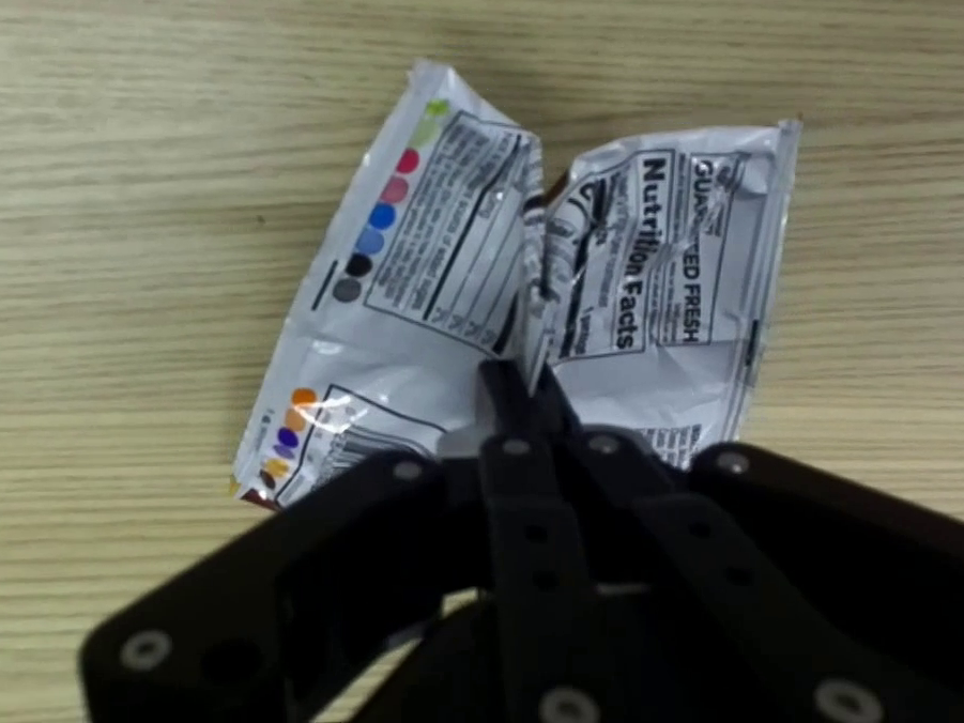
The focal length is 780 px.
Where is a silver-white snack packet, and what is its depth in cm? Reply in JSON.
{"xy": [669, 208], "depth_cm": 17.2}
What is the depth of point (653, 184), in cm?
17.1
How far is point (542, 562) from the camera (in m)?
0.090
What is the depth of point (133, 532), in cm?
22.7
